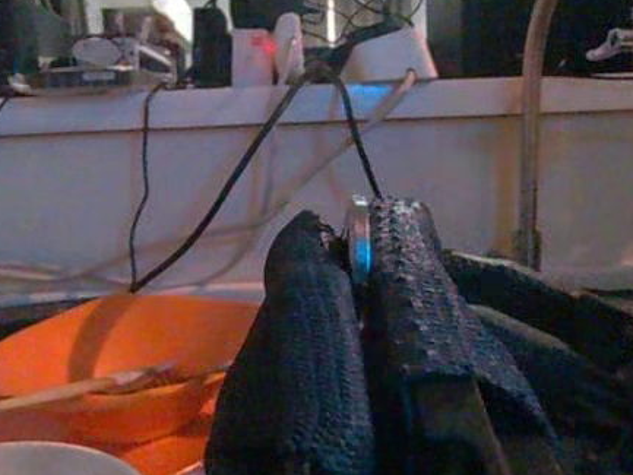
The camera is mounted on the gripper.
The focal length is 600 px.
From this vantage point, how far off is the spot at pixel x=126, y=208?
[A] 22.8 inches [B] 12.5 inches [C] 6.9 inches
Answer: A
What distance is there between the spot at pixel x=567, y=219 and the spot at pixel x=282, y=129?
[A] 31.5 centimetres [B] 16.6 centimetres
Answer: A
